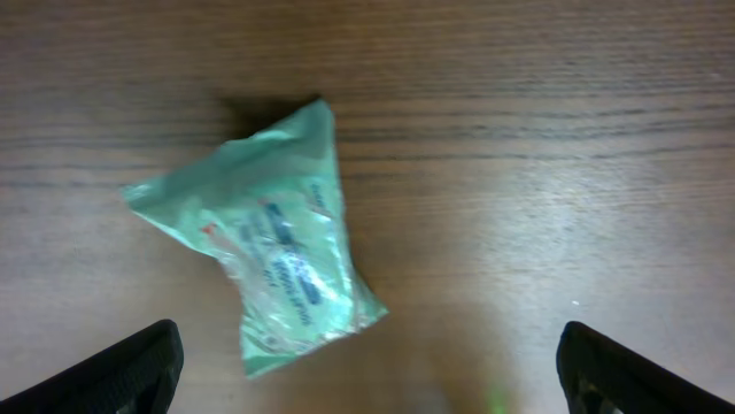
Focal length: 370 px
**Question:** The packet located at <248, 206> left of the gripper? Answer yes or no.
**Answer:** Yes.

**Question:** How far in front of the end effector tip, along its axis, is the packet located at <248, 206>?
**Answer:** Still 5.0 cm.

